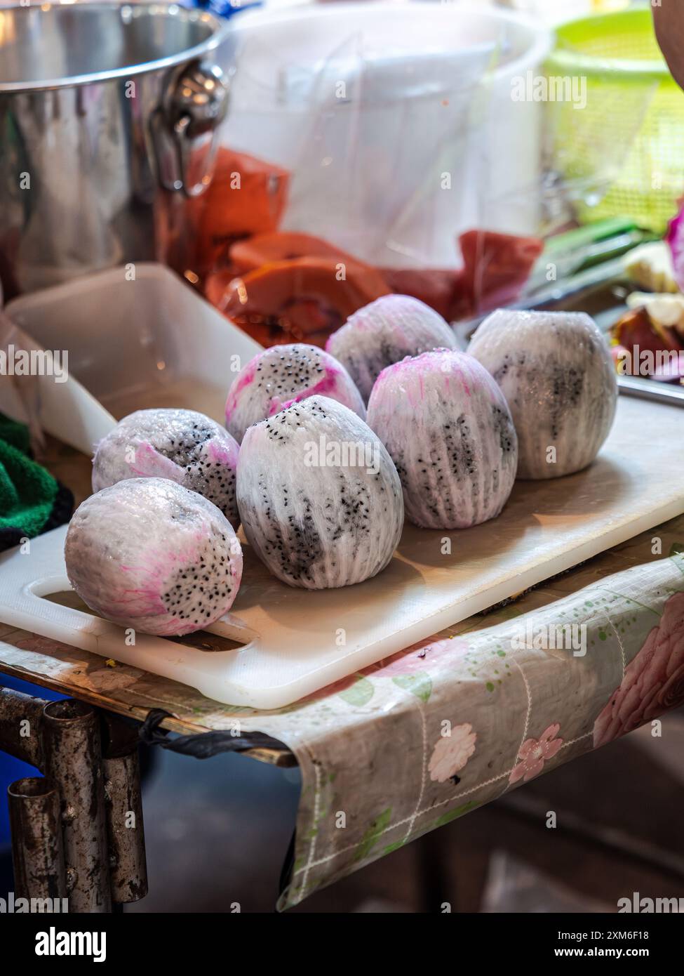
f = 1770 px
<question>Tell me the width of the white plastic tub located at (129, 348) in the real world. (Unit: cm) Reply in plain English.</question>
<answer>Best guess: 13.5 cm.</answer>
<question>Tell me the width of the pot handle in the real world. (Unit: cm) Reply in plain English.</question>
<answer>Best guess: 4.5 cm.</answer>
<question>Tell me the width of the dragon fruit with black seeds located at (319, 496) in the real world. (Unit: cm) Reply in plain English.</question>
<answer>Best guess: 8.3 cm.</answer>
<question>What's the physical length of the pot handle, in cm? Reply in plain English.</question>
<answer>It's 9.1 cm long.</answer>
<question>Now determine: the dragon fruit with black seeds located at (319, 496) or the pot handle, which is farther from the camera? Reply in plain English.</question>
<answer>The pot handle is the farther one.</answer>
<question>How far does the camera sit from the white plastic tub located at (129, 348), in cm? Reply in plain English.</question>
<answer>Around 127.6 cm.</answer>
